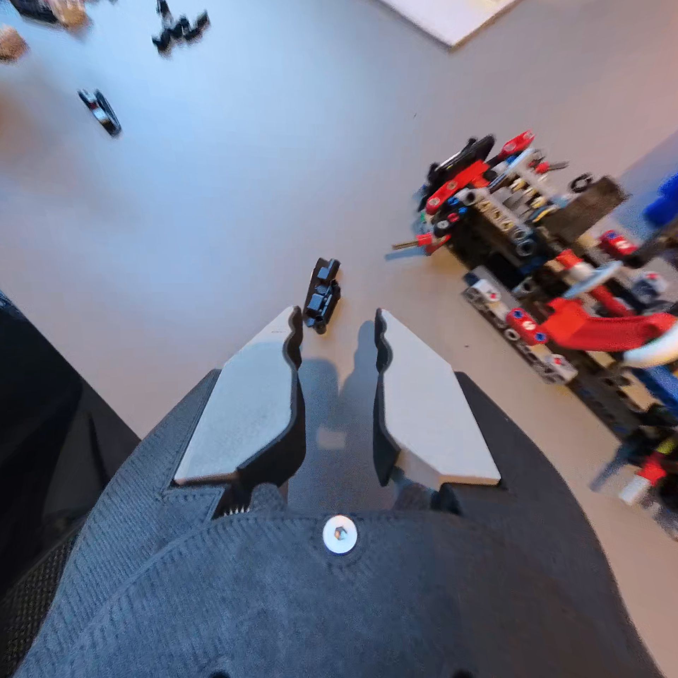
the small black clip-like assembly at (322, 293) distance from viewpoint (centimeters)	17
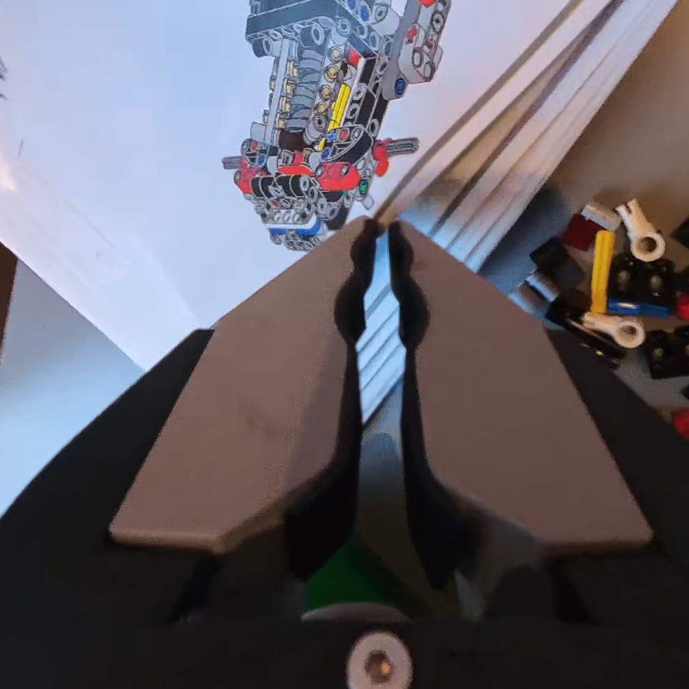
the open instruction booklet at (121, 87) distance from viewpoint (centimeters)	19
